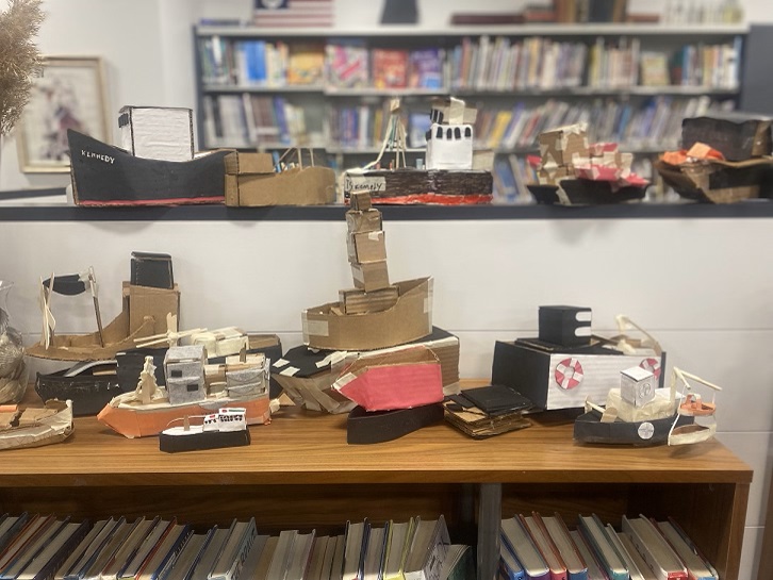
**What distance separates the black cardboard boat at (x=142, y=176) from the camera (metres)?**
1.385 metres.

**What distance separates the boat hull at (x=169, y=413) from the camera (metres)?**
1.226 metres.

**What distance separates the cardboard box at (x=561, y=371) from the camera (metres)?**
1.272 metres.

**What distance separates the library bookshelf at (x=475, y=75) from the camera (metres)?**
3.502 metres.

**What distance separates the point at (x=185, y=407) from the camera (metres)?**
1.226 metres.

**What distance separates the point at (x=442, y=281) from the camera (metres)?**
1.470 metres.

